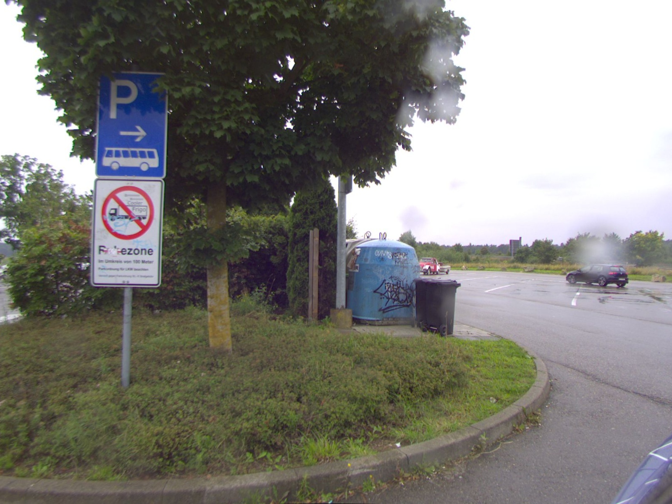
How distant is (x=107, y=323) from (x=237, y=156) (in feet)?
12.7

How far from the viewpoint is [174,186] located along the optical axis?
4.37 m

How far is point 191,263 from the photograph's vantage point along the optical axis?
418cm

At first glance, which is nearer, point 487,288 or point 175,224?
point 175,224

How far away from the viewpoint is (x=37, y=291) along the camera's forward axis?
304 cm

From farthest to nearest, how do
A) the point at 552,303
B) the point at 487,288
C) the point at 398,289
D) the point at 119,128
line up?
the point at 487,288, the point at 552,303, the point at 398,289, the point at 119,128

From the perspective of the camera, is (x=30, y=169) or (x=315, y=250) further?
(x=315, y=250)

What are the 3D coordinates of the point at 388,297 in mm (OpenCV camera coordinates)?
(1006, 832, 8037)

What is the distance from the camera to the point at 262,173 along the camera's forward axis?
4.10 m

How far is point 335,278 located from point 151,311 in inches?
140

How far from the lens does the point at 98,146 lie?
352cm

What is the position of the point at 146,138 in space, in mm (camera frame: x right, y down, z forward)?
(-1631, -943, 3558)

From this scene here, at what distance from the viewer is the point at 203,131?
11.9 feet

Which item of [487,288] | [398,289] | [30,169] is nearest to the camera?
[30,169]

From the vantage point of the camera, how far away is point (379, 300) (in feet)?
26.2

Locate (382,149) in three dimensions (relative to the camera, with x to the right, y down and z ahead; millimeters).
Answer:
(519, -1089, 4600)

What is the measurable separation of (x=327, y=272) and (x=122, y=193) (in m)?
5.38

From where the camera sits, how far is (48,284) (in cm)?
311

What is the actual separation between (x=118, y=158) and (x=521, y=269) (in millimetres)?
54878

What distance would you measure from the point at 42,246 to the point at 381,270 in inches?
228

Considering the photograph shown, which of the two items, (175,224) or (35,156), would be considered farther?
(175,224)

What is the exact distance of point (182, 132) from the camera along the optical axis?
12.5ft

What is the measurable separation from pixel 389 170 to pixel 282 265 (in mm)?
5443
